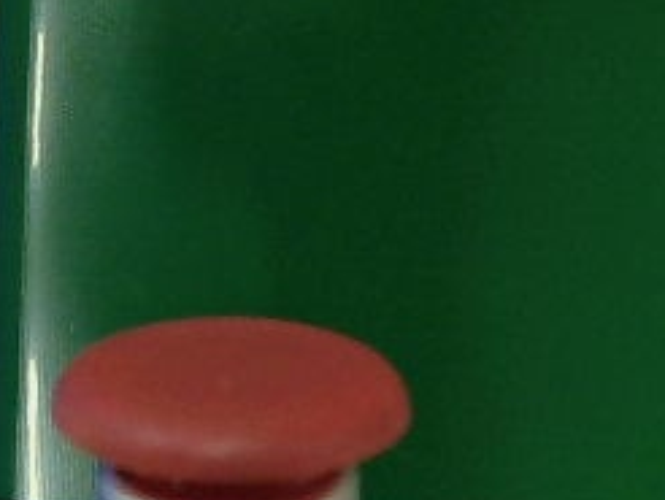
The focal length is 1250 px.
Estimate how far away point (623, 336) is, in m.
0.297
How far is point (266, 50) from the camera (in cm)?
28.4
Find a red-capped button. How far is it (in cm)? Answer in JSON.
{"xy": [204, 406], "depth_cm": 14.1}
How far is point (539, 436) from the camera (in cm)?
30.2
